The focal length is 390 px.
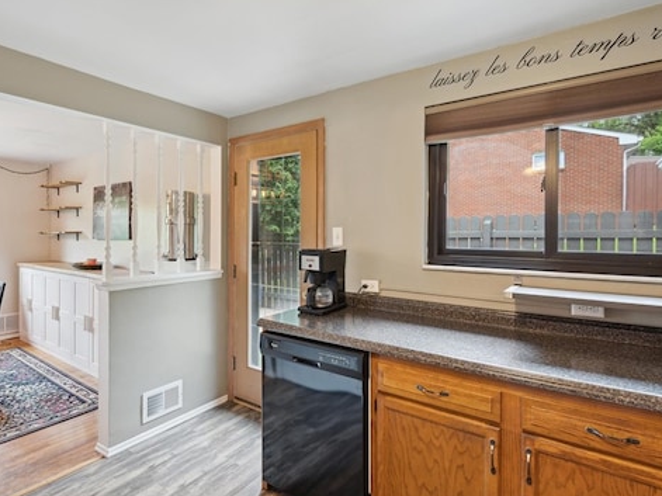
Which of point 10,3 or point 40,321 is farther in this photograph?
point 40,321

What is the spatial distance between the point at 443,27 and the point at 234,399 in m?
2.94

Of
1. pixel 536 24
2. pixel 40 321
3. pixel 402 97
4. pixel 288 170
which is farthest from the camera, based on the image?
pixel 40 321

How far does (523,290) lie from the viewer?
186 cm

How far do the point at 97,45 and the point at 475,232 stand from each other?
2.25 m

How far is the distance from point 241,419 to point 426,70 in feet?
8.74

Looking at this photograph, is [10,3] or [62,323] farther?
[62,323]

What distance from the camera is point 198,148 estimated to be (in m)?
2.99

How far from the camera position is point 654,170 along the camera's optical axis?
1820 millimetres

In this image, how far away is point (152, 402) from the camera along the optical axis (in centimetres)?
258

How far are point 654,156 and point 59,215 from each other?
6.13 m

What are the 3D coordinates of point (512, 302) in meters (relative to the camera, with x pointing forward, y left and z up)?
(2.01, -0.90, -0.28)

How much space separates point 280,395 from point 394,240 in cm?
110

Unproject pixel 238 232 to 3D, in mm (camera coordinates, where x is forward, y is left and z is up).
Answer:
(3068, 760, 125)

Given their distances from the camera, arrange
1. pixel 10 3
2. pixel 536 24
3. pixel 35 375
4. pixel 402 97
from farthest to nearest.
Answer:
pixel 35 375 > pixel 402 97 > pixel 536 24 > pixel 10 3

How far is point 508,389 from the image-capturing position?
1462 millimetres

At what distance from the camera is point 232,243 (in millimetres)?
3114

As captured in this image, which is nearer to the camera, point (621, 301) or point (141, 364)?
point (621, 301)

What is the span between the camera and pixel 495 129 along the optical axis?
81.4 inches

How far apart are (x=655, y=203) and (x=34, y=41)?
9.99 feet

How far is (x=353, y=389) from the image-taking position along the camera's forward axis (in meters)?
1.77

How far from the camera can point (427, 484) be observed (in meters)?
1.63

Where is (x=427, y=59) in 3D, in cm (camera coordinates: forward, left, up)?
(217, -53, 104)
